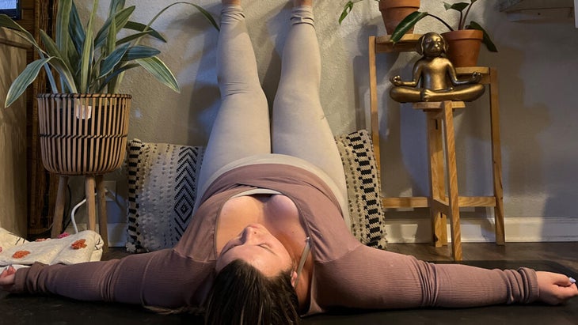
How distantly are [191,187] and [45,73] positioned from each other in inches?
30.9

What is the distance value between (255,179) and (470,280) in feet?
2.03

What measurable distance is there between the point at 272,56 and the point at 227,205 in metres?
1.09

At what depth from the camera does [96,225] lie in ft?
7.55

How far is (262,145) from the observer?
73.5 inches

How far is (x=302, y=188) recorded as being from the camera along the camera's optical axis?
1.47m

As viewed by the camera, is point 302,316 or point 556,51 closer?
point 302,316

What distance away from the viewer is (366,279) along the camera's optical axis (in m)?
1.20

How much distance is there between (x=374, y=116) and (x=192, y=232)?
1.09 m

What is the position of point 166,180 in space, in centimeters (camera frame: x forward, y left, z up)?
(212, 48, -7)

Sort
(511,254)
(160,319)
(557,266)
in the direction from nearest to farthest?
(160,319) → (557,266) → (511,254)

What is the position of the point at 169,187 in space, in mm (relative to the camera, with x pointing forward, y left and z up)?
(2107, 464, -98)

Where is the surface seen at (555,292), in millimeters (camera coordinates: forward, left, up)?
(1241, -607, -298)

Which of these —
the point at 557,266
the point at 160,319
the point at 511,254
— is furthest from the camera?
the point at 511,254

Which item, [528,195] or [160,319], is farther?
[528,195]

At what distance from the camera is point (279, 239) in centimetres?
131

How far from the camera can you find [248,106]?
201cm

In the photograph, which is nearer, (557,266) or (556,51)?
(557,266)

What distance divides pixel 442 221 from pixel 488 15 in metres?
0.87

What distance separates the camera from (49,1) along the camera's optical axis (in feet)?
7.29

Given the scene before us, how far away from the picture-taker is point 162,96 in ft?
7.63

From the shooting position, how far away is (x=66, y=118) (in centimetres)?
182

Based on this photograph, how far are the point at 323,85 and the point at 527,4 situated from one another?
866mm
